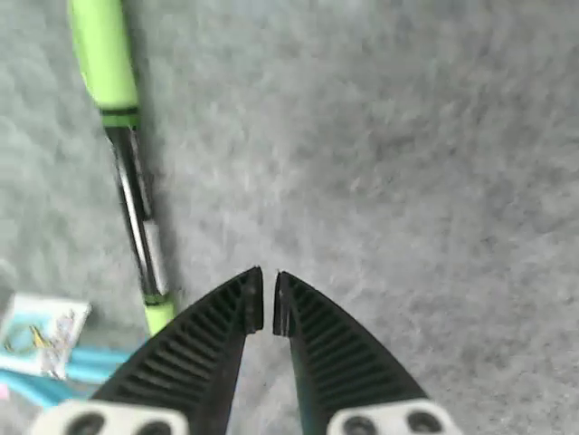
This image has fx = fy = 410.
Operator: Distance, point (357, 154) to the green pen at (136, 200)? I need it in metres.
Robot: I'd say 0.081 m.
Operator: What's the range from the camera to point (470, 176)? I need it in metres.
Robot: Depth: 0.147 m.
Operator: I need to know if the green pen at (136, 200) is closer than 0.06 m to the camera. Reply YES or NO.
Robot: NO.
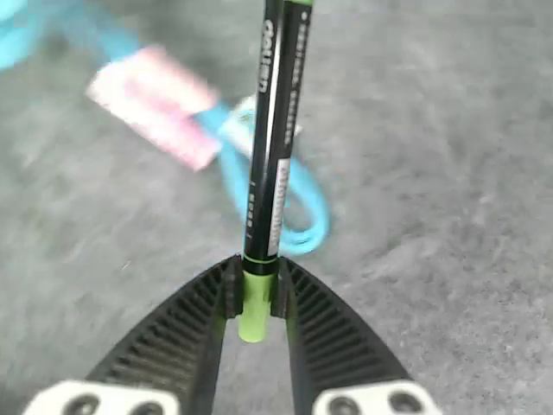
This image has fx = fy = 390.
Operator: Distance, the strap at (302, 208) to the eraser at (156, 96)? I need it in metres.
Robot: I'd say 0.090 m.
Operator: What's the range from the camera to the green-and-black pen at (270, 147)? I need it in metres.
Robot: Depth: 0.105 m.
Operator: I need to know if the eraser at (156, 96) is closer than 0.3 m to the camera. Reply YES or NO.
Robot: YES.
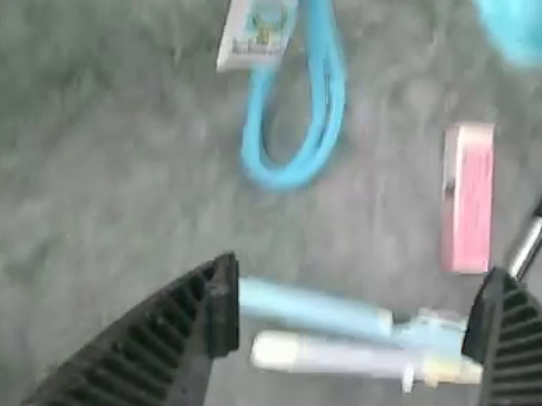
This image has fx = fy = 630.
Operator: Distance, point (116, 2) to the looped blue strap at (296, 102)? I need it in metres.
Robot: I'd say 0.081 m.
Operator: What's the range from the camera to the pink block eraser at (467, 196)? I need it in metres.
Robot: Depth: 0.261 m.
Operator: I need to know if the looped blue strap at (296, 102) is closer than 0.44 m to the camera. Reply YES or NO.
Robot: YES.
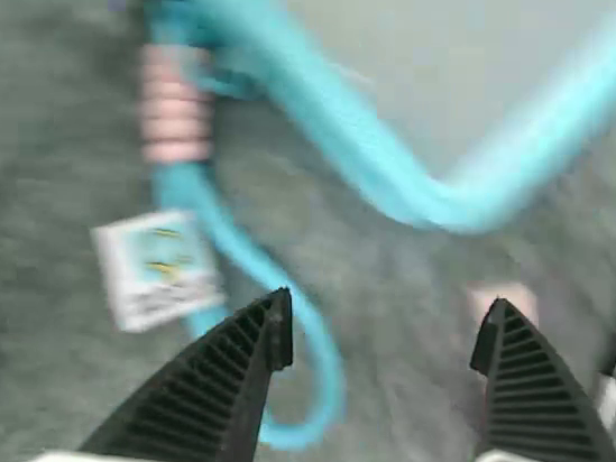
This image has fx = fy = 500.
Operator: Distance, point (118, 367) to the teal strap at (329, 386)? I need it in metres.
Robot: I'd say 0.066 m.
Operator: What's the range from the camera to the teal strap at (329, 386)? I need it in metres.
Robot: Depth: 0.165 m.
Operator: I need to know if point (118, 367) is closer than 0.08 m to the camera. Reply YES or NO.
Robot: NO.
